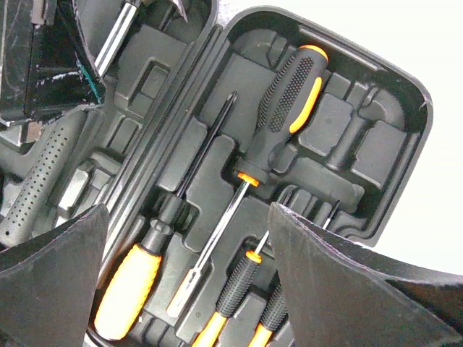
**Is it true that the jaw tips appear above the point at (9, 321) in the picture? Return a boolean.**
true

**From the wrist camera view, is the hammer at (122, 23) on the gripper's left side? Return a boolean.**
true

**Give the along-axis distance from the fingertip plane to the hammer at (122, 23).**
13.3 cm

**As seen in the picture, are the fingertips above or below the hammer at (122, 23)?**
below

